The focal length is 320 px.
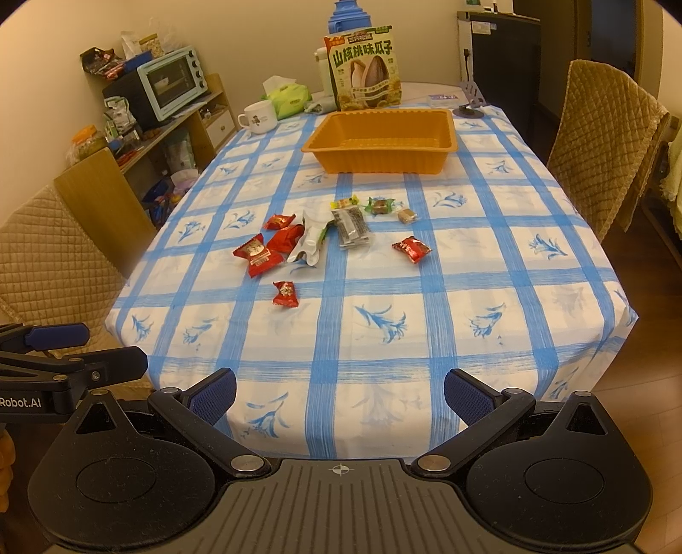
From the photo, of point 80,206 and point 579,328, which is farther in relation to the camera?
point 80,206

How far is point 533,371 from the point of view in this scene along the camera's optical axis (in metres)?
0.28

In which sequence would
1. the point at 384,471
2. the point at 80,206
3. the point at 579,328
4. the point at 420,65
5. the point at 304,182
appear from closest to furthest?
the point at 384,471, the point at 579,328, the point at 304,182, the point at 80,206, the point at 420,65

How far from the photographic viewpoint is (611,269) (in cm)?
33.7

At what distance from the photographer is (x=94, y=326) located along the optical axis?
0.90 meters

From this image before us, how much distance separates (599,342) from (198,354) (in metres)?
0.50

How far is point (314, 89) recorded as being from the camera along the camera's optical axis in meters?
1.38

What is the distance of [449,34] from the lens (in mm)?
1037

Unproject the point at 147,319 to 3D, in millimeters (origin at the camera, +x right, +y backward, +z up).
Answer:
(-296, -422, -38)

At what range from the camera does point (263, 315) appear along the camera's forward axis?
388 mm

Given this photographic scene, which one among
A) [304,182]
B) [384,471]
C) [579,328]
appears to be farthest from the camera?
[304,182]

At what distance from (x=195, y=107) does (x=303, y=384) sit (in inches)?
57.20

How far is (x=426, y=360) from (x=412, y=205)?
0.876 ft

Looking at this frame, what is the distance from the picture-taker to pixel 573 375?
304 mm

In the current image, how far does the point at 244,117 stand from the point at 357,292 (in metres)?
0.75

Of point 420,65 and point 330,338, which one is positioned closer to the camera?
point 330,338

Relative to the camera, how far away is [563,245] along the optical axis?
37.7 centimetres

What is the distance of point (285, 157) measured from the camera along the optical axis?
26.46 inches

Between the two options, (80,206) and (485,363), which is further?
(80,206)

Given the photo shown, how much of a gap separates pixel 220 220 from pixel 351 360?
0.39 metres

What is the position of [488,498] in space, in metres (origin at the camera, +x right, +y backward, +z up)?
(0.026, -0.044, -0.036)

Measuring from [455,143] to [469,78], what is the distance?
0.89 meters

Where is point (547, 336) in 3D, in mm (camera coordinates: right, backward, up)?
(230, -301, -47)
